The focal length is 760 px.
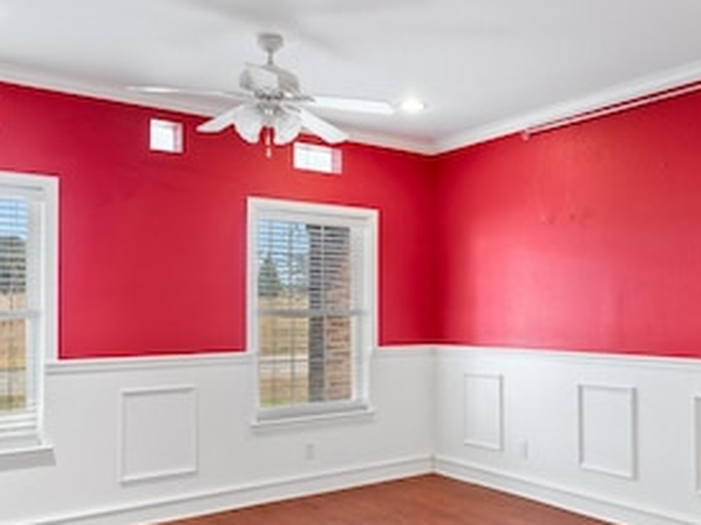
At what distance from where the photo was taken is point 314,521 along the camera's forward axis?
16.0ft

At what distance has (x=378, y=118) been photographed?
567 centimetres

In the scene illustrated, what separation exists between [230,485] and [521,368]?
86.7 inches

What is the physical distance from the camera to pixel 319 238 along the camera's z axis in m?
5.97

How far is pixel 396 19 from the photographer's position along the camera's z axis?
3802mm

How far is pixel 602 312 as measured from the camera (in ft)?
15.6

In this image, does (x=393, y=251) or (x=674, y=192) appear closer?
(x=674, y=192)

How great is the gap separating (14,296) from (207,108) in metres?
1.67

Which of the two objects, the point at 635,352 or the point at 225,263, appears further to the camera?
the point at 225,263

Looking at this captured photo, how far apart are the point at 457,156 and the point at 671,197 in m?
2.18

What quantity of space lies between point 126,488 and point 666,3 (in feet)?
13.7

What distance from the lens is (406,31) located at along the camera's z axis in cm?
396

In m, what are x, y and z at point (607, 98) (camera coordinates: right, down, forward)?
(1.67, -1.05, 4.77)

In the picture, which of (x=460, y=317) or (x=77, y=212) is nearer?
(x=77, y=212)

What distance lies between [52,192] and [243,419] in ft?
6.10

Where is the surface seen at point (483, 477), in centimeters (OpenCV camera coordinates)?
(104, 167, 562)

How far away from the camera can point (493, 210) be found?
5.77m

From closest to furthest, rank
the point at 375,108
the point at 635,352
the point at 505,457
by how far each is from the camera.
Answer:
1. the point at 375,108
2. the point at 635,352
3. the point at 505,457

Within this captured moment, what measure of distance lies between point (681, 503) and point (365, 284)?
2.96 m

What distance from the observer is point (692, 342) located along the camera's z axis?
163 inches

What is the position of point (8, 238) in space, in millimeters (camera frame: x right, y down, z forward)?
(-1951, -111, 4928)

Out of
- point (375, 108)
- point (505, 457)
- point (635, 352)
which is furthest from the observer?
point (505, 457)

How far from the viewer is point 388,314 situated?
613 centimetres
